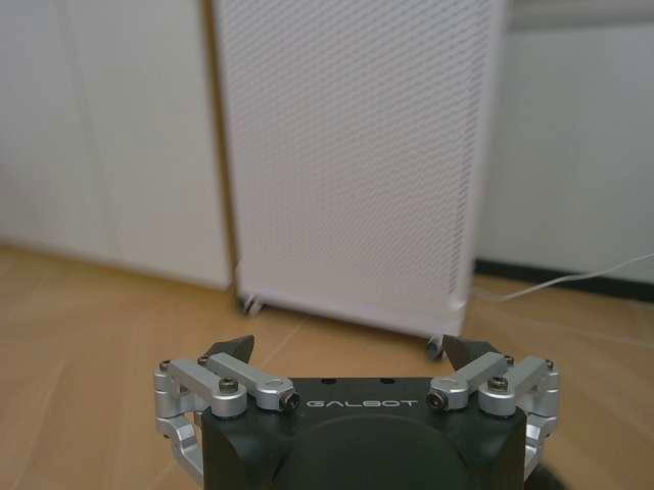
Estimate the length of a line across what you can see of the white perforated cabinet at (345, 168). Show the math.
True size: about 48.9 cm
Edges: (231, 168), (482, 168)
Size in pixels = 482 - 231 = 251 px
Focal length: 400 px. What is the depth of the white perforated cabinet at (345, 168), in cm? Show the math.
Distance from the camera = focal length * true size / size in pixels = 400 * 48.9 / 251 = 77.9 cm
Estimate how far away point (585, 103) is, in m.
0.926
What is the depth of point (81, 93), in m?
0.900
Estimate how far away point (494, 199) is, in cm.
108.9
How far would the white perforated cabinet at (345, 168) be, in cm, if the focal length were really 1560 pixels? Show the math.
Distance from the camera = focal length * true size / size in pixels = 1560 * 48.9 / 251 = 303.9 cm
